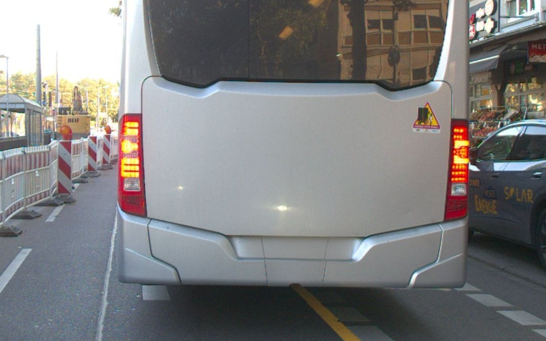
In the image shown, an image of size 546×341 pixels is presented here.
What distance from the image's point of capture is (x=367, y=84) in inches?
226

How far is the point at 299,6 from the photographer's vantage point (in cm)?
566

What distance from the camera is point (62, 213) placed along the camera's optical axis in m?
14.2

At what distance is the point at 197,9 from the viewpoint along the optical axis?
18.5 ft

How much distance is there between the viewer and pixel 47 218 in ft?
44.2

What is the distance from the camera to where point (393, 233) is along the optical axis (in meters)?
5.83

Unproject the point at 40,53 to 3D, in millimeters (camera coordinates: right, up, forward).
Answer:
(-16313, 7817, 56899)

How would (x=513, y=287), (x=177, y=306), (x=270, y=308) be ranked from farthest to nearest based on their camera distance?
(x=513, y=287) → (x=270, y=308) → (x=177, y=306)

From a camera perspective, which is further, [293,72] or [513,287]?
[513,287]

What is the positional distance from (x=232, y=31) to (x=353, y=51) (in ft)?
2.79

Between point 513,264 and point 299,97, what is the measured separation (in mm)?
4882

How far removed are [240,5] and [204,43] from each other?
1.16ft

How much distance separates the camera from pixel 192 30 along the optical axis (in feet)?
18.5

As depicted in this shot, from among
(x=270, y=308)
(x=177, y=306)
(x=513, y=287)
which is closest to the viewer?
(x=177, y=306)

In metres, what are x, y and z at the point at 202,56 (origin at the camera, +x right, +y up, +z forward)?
(-0.48, 0.75, 5.65)

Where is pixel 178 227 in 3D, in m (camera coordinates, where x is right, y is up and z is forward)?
(-0.65, -0.37, 5.70)

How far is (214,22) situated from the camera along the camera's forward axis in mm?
5660

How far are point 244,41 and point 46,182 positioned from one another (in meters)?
10.6

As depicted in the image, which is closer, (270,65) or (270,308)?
(270,65)

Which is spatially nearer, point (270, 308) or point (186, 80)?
point (186, 80)

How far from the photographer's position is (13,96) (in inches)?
1745

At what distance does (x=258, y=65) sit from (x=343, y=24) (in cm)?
65

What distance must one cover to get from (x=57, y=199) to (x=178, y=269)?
11020 mm
